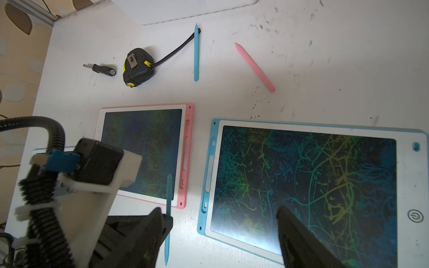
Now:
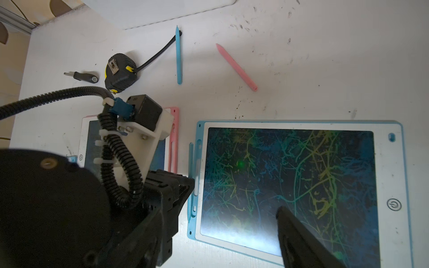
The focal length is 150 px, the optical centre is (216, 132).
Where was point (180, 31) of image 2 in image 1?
[199, 29]
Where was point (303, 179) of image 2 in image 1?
[318, 183]
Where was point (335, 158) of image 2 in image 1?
[354, 164]
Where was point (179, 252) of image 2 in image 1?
[188, 247]
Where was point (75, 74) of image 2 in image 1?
[94, 66]
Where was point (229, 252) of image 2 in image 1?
[239, 250]
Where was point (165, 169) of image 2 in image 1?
[178, 163]
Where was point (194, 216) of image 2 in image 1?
[205, 212]
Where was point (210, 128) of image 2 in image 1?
[224, 127]
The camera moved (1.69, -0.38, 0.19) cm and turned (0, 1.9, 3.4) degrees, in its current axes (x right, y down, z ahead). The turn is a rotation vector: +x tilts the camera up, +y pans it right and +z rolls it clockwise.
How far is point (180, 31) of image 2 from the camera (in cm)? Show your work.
Same point in image 1: (199, 29)
Lens distortion: small, but non-square pixels can throw off triangulation
Depth: about 31.8 cm
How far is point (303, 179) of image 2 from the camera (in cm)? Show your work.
Same point in image 1: (318, 183)
Lens distortion: small
With the camera's turn undone = (318, 183) rotated by (0, -1.9, -3.4) degrees = (314, 176)
Parallax in x = 314 - 303 = 11 px
Pixels from centre = 314 - 216 = 98 px
Depth = (focal length * move right - pixels from centre * move ahead) / parallax = (150 * 1.69 - 98 * 0.19) / 11 = (253.5 - 18.62) / 11 = 234.88 / 11 = 21.4 cm
